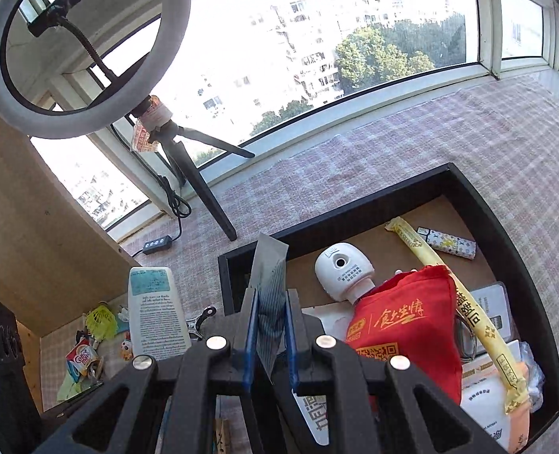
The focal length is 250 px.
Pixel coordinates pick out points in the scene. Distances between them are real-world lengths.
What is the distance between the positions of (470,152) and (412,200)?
17.4cm

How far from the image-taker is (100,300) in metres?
0.371

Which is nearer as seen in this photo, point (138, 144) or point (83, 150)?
point (138, 144)

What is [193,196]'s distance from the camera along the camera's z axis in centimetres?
43.8

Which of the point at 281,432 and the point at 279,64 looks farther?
the point at 279,64

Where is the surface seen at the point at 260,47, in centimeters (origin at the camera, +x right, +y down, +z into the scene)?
(-2.7, -28.7, 31.3)

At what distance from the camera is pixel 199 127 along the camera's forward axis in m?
0.392

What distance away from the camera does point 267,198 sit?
37.6 cm

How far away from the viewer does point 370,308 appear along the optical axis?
0.179 metres

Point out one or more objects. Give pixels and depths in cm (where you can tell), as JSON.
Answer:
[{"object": "red pouch", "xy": [401, 325], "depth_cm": 13.7}, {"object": "yellow stick pack", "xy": [465, 305], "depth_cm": 15.7}, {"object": "white sharpener-like gadget", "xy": [344, 275], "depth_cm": 21.9}, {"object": "black tray", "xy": [517, 285]}]

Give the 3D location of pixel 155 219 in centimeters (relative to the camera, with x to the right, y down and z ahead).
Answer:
(-24.6, -1.6, 44.4)

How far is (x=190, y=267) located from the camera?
35.4 cm

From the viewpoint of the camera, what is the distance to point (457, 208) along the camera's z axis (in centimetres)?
25.5

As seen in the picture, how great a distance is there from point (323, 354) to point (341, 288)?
0.151m

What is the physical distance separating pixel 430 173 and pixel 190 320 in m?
0.351

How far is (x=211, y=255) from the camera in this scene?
35.3 centimetres

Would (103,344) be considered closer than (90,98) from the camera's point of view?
No

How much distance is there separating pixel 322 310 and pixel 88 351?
17.01 inches
